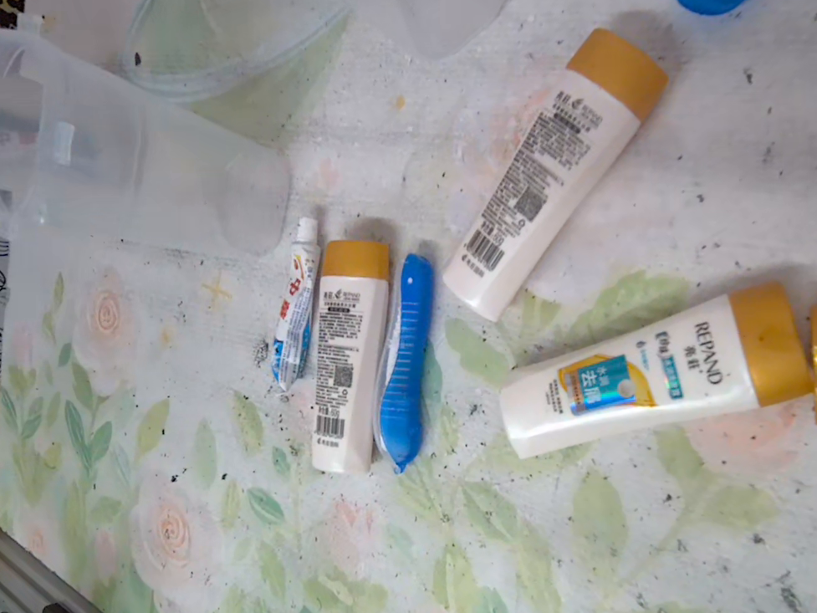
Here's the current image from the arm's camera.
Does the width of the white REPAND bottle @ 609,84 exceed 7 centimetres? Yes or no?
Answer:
no
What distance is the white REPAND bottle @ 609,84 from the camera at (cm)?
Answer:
approx. 23.0 centimetres
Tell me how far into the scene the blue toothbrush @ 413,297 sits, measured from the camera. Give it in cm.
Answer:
approx. 29.4 centimetres
